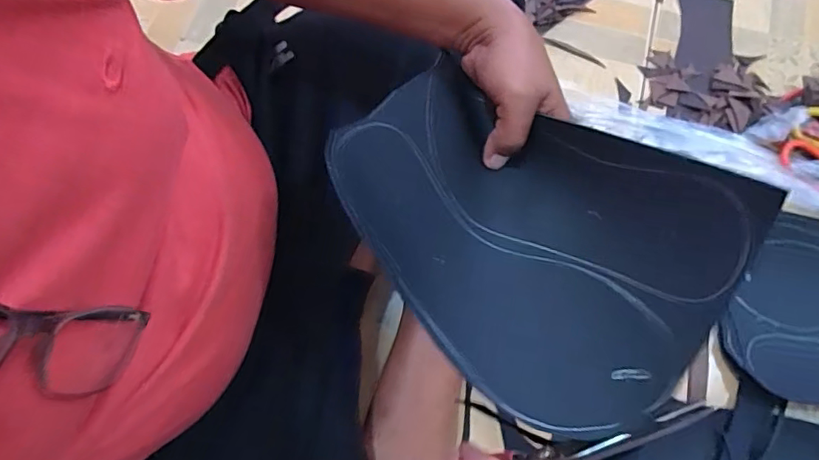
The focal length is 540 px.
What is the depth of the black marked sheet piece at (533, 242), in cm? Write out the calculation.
Edges: (326, 155), (723, 312)
Actual size: about 25.5 cm
Apparent size = sqrt((723 - 326)^2 + (312 - 155)^2) = 427 px
Distance from the camera = focal length * actual size / apparent size = 540 * 25.5 / 427 = 32.2 cm
